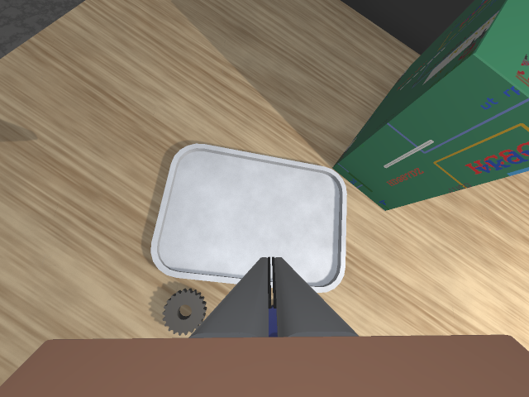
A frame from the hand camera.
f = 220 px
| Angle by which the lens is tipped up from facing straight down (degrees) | 17° |
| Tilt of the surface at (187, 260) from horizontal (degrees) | 0° |
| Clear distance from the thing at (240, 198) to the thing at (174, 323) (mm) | 11 mm |
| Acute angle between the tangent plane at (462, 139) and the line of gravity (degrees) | 0° |
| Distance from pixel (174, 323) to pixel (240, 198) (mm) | 162 mm |
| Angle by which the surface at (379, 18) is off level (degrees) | 90° |
